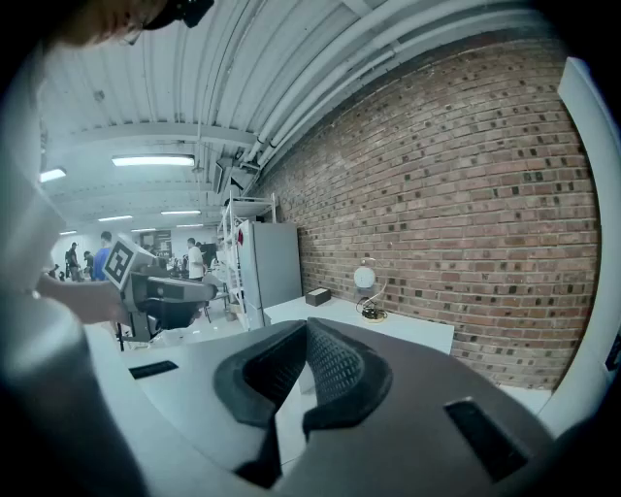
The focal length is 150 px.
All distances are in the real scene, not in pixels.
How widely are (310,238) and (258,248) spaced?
1.825 feet

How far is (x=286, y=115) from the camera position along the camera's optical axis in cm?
148.0

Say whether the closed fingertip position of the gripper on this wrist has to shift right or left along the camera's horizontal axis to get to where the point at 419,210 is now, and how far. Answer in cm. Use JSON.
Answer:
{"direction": "right", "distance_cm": 65.4}

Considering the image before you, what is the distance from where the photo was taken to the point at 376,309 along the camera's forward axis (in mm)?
905

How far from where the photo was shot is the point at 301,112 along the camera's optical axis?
1.099 metres

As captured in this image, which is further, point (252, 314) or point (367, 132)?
point (252, 314)

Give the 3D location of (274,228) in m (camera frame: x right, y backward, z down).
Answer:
(-0.362, -1.470, -0.182)

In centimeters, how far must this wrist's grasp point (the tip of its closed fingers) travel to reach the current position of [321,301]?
119.0

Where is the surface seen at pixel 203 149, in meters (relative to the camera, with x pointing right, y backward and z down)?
(-1.728, -1.816, -1.587)

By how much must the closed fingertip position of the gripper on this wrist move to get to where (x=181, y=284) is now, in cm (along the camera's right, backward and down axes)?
(-16.9, -5.5, 0.0)

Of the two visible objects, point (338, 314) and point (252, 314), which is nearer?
point (338, 314)

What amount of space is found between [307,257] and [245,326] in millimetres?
1299

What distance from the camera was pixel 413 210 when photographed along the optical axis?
759 mm

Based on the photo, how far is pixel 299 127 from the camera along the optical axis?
1.292 meters

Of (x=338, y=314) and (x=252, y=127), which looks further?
(x=252, y=127)

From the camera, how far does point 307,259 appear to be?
5.420ft

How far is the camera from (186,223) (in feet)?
12.964

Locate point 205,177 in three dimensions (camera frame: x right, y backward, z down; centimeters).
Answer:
(-231.9, -268.4, -154.3)

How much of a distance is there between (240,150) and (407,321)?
10.092ft

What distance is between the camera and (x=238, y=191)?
2351 mm

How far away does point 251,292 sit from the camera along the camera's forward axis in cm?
140.9

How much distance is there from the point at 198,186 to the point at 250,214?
1.803 m

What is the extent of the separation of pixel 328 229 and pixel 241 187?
1.880m

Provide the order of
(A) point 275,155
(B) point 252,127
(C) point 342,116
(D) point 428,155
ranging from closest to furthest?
(D) point 428,155, (C) point 342,116, (B) point 252,127, (A) point 275,155

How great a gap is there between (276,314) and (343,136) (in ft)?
5.232

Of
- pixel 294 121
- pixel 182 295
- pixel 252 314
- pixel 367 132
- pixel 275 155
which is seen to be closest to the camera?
pixel 182 295

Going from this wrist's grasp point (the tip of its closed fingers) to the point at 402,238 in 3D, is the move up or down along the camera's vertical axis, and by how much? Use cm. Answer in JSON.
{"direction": "up", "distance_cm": 10.4}
